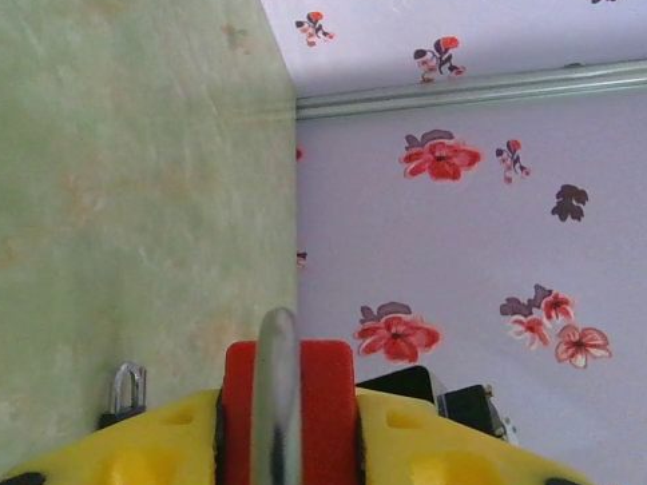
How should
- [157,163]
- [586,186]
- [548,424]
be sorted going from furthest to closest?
[586,186], [548,424], [157,163]

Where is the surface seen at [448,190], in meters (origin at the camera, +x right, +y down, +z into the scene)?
(0.186, -0.079, 0.798)

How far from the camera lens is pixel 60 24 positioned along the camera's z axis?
0.225 m

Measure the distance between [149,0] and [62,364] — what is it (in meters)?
0.227

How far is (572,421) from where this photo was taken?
70.8cm

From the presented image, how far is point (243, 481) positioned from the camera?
0.074 m

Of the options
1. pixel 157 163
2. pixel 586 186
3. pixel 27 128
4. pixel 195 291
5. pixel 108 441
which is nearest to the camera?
pixel 108 441

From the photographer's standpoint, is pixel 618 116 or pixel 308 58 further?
pixel 618 116

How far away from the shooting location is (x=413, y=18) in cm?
66.2

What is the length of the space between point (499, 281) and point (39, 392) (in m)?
0.664

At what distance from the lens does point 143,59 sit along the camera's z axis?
0.307 m

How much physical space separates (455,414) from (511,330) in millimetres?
566

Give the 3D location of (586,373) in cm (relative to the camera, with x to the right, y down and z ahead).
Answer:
(34.5, 17.2, 71.9)

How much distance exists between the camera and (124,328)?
271 mm

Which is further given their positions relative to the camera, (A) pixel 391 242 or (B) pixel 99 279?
(A) pixel 391 242

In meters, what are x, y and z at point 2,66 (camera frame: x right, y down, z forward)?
(-0.123, -0.067, 0.189)

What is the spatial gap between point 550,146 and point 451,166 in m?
0.144

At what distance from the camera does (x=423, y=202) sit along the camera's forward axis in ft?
2.624

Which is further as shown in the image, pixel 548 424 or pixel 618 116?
pixel 618 116

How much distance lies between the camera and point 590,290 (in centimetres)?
74.1

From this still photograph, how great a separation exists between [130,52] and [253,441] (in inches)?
11.05

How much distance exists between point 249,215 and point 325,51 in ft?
1.052

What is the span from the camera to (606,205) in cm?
76.3
